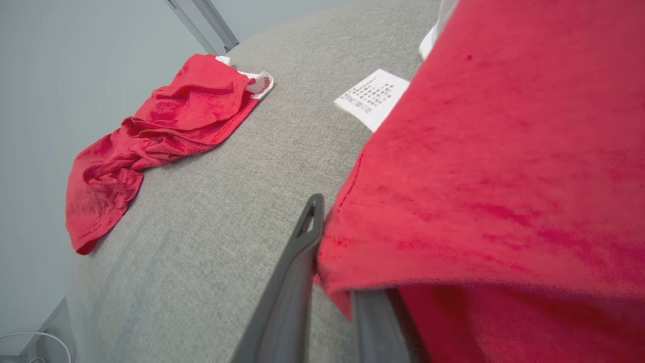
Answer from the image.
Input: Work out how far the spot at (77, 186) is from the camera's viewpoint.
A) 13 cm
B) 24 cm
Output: B
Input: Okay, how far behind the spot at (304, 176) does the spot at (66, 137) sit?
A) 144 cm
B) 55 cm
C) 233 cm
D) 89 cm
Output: B
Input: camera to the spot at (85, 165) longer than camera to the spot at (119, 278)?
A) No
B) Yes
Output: B
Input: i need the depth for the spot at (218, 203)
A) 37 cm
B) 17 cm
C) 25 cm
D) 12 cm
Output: B
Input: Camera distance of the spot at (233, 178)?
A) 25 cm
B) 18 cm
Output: B
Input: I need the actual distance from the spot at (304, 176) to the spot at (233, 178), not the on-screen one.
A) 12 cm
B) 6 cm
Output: B
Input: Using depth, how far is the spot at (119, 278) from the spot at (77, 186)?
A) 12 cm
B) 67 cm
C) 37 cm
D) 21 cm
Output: A
